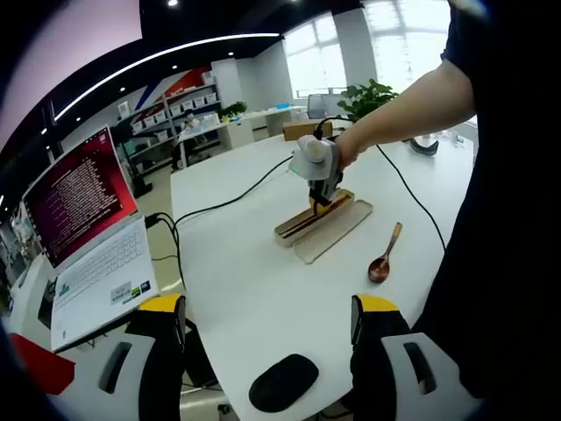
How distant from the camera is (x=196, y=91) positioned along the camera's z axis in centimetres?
415.0

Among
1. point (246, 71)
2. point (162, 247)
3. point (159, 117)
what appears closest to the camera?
point (162, 247)

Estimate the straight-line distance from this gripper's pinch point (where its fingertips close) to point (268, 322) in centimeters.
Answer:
18.3

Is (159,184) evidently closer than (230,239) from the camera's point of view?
No

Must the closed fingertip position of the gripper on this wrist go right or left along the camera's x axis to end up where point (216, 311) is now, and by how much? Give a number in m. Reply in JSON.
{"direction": "left", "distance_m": 0.103}

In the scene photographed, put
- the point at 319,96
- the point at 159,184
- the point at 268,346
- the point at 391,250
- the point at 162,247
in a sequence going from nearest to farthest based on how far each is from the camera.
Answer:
1. the point at 268,346
2. the point at 391,250
3. the point at 162,247
4. the point at 319,96
5. the point at 159,184

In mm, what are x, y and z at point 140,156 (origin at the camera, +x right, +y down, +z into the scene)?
(-3802, -1564, 4005)

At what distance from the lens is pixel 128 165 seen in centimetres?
309.4

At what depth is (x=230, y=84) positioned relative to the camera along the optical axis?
4.421 meters

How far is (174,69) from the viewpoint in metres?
3.469

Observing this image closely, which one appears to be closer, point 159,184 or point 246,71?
point 159,184

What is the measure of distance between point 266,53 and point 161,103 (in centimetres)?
328.5

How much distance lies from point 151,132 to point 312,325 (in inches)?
226.89

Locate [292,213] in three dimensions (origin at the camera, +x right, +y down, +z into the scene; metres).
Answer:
(0.041, 0.003, 0.478)

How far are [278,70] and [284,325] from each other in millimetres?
5275

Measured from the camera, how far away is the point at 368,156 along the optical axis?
28.08 inches

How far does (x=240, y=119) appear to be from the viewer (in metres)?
2.748

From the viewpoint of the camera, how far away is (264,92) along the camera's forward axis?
478.9 cm

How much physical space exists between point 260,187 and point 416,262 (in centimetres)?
51.6

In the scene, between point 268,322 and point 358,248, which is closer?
point 268,322

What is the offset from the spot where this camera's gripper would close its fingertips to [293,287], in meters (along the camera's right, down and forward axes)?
(0.032, 0.080, 0.182)

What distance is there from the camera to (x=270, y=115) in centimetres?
312.3

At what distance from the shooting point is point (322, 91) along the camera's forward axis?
309.3cm

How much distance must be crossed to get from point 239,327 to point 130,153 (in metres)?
4.193

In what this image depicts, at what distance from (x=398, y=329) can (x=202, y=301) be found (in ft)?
1.087

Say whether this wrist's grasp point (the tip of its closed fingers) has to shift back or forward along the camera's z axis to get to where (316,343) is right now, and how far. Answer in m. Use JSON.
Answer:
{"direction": "forward", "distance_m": 0.092}

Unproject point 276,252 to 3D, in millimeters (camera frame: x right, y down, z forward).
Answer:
(0, 83, 382)
